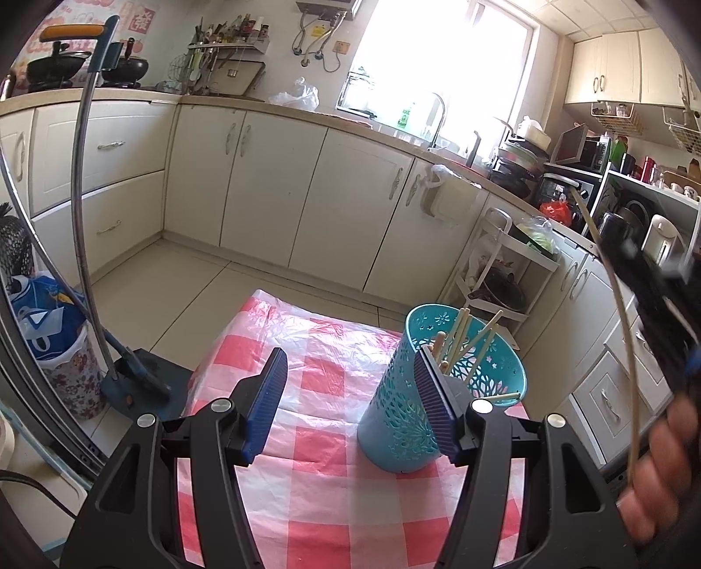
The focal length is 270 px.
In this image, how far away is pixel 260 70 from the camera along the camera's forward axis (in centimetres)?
118.3

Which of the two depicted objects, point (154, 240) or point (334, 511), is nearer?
point (334, 511)

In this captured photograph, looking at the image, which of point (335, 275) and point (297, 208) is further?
point (335, 275)

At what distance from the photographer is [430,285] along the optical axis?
49.95 inches

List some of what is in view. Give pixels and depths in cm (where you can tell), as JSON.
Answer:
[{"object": "cloth", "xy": [316, 394], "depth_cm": 31.1}, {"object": "gripped chopstick", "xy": [614, 280]}, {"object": "holder", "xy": [394, 420], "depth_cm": 21.3}]

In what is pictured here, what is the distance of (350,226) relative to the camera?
1155 mm

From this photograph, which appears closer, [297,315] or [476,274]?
[297,315]

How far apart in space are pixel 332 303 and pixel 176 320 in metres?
0.711

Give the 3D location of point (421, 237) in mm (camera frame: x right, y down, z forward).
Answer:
(320, -211, 1155)

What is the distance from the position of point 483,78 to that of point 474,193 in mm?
1134

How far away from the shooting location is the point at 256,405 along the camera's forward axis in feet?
0.260

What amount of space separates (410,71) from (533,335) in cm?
163.6

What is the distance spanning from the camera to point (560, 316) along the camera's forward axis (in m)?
0.866

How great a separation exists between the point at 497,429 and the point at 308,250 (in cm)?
120.2

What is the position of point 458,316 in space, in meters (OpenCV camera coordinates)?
(0.116, 0.033, 0.270)

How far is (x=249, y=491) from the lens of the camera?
0.588 ft

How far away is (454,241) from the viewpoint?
3.770ft

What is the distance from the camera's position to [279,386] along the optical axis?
0.104 metres
